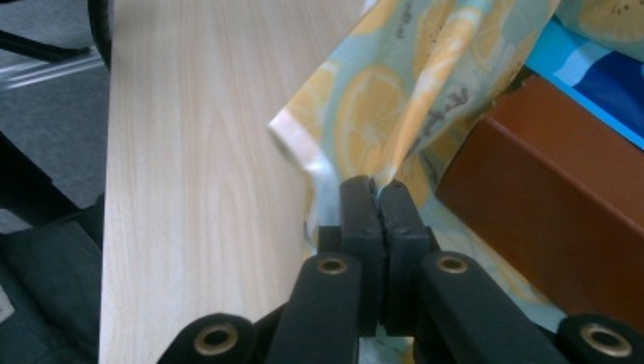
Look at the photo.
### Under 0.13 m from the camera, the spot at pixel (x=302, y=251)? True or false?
False

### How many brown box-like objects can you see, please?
Just one.

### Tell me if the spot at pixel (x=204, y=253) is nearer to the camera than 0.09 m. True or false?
False

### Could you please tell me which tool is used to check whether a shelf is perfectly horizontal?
A spirit level.

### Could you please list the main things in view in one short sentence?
A black gripper, a cloth-like item with a citrus print, a brown box-like object, something blue, and a light wooden surface are in view.

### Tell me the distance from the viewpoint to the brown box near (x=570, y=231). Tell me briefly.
The brown box near (x=570, y=231) lies at roughly 0.132 m from the camera.

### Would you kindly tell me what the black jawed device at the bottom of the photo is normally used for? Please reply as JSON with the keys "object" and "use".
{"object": "gripper", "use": "grasping and holding objects"}

